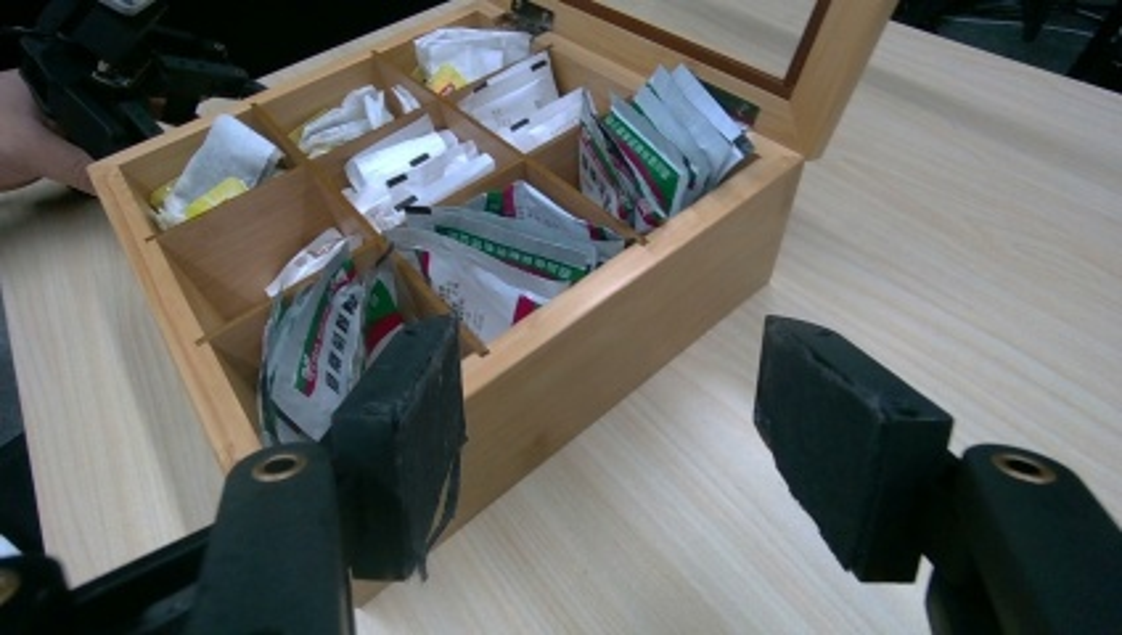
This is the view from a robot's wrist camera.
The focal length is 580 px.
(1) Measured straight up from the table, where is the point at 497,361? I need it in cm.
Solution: 7.4 centimeters.
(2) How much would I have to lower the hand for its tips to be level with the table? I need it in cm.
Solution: 12.8 centimeters.
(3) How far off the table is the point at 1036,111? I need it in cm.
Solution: 0.0 centimeters.
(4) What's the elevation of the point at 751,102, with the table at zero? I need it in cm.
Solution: 8.2 centimeters.
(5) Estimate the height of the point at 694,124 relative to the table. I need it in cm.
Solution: 8.9 centimeters.
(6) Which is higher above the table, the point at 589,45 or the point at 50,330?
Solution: The point at 589,45.
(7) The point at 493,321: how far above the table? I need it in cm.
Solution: 5.5 centimeters.
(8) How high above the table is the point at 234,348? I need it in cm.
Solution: 6.6 centimeters.
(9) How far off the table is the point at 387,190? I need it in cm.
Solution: 6.7 centimeters.
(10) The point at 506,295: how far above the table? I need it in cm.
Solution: 6.7 centimeters.
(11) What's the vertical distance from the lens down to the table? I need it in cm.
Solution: 21.9 centimeters.
